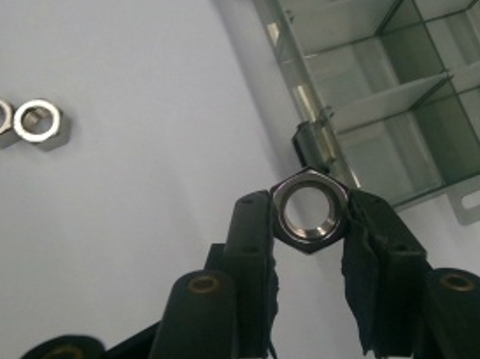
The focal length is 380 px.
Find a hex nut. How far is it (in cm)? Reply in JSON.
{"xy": [37, 109], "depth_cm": 18.4}
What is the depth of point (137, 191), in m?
0.192
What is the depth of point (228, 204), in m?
0.197
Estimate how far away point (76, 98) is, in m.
0.195
